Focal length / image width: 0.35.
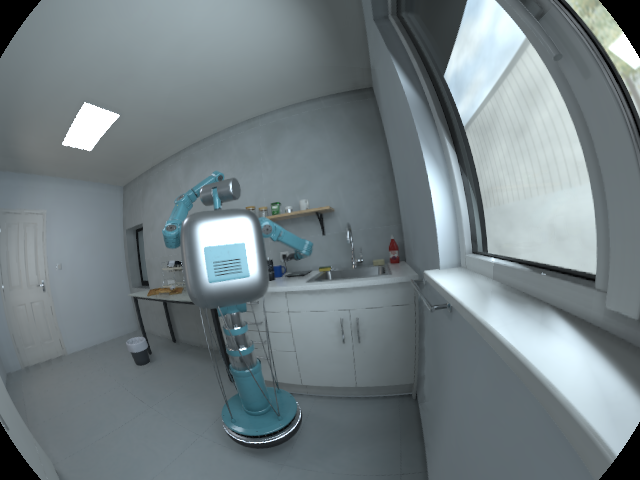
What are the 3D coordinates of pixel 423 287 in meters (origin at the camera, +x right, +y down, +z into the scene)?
(0.541, 0.248, 1.056)

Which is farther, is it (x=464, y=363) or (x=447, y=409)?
(x=447, y=409)

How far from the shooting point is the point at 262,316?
1.404m

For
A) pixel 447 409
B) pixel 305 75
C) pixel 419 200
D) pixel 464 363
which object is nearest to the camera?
pixel 464 363

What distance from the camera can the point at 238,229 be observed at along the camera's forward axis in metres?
0.890

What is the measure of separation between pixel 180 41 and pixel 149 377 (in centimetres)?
287.0

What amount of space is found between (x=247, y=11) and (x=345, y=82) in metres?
1.112

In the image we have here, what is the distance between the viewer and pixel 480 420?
0.281 meters

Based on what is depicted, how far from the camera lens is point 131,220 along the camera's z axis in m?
2.675

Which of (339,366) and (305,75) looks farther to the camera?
(305,75)

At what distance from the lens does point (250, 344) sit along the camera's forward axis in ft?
3.201

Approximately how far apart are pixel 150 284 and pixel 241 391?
2672 millimetres

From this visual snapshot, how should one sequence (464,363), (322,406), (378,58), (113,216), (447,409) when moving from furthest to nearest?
(113,216) > (322,406) > (378,58) > (447,409) > (464,363)

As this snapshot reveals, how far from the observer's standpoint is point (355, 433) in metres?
0.949

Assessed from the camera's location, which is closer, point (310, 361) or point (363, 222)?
point (310, 361)

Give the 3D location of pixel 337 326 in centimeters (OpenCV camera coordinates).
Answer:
(10.6, 52.6, 127.6)

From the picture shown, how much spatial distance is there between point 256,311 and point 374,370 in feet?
2.876

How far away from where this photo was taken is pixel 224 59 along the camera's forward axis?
112.8 cm

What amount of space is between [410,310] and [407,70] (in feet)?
4.054

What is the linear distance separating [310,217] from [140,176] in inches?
116.30

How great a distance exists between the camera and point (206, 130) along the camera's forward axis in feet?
6.767

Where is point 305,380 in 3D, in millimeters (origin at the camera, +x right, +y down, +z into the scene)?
(-102, 988, 1343)

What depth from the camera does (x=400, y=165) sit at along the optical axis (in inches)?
51.11
